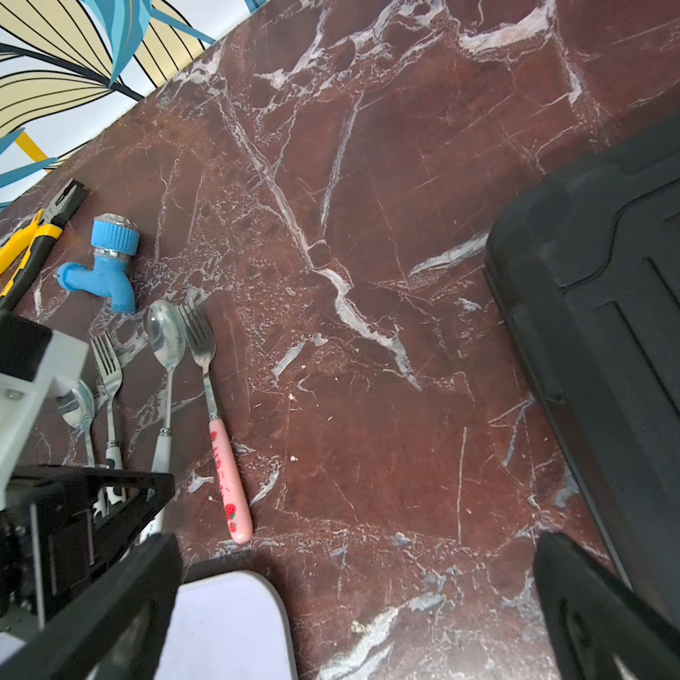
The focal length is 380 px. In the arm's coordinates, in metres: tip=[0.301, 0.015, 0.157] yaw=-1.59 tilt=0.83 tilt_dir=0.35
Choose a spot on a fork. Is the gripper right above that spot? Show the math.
Fork: at (202, 341)
Where the gripper would land: (448, 500)
Offset right in the picture ≈ -0.191 m
Offset up in the picture ≈ 0.108 m
Picture right, in the arm's axes = (cos(yaw), sin(yaw)) = (cos(-1.59), sin(-1.59)) = (-0.019, -1.000)
Picture up, in the arm's axes = (-sin(yaw), cos(yaw)) = (1.000, -0.019)
Move = offset right × picture right + offset up × picture up = -0.191 × (-0.019, -1.000) + 0.108 × (1.000, -0.019) = (0.112, 0.189) m
New position = tip + move = (0.301, 0.015) + (0.112, 0.189) = (0.413, 0.204) m
Length of the move = √(0.112² + 0.189²) = 0.220 m
Lined up (within 0.02 m)? 0.220 ≥ 0.02, so no
